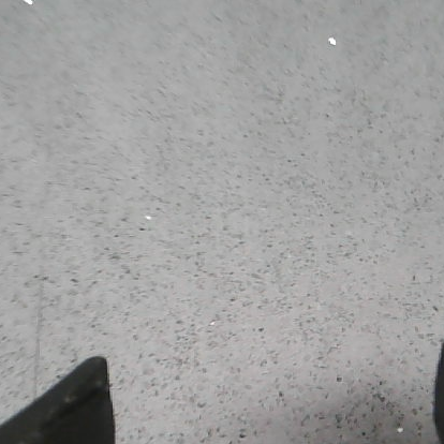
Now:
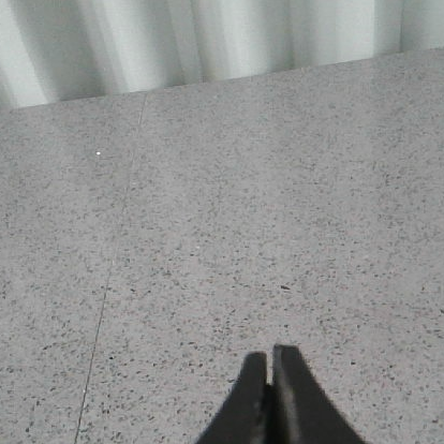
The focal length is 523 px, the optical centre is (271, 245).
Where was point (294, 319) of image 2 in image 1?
[269, 320]
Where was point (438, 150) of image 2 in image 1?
[425, 80]
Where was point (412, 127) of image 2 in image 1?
[395, 44]
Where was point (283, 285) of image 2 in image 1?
[254, 274]
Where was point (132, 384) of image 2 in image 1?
hidden
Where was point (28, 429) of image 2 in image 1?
out of view
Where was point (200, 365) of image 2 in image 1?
[163, 385]
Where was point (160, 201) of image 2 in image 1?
[97, 149]
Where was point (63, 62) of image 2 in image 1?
out of view
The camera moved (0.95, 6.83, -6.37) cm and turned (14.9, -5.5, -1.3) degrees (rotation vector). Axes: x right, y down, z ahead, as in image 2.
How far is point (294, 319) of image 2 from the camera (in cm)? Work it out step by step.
Same point in image 1: (269, 320)
Lens distortion: small
Without the rotation = (269, 320) rotated by (-14.9, 5.5, 1.3) degrees = (318, 469)
Parallax in y = 469 - 319 = 150 px
Pixels from centre = 469 - 245 = 224 px
Depth = (focal length * move down - pixels from centre * move ahead) / parallax = (523 * 6.83 - 224 * (-6.37)) / 150 = (3572.09 - (-1426.88)) / 150 = 4998.97 / 150 = 33.3 cm
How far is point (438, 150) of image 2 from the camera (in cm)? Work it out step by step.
Same point in image 1: (425, 80)
Lens distortion: small
Without the rotation = (425, 80) rotated by (-14.9, 5.5, 1.3) degrees = (475, 222)
Parallax in y = 222 - 150 = 72 px
Pixels from centre = 222 - 245 = -23 px
Depth = (focal length * move down - pixels from centre * move ahead) / parallax = (523 * 6.83 - (-23) * (-6.37)) / 72 = (3572.09 - 146.51) / 72 = 3425.58 / 72 = 47.6 cm
